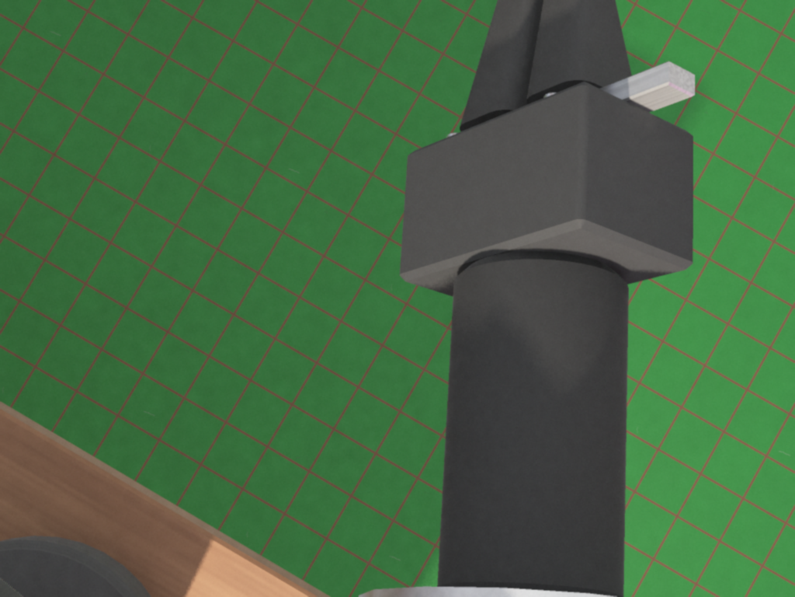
deeper of the surface at (667, 115) and the surface at (580, 563):
The surface at (667, 115)
the surface at (612, 135) camera range:
12 inches
the surface at (421, 104) range from camera:
64 inches
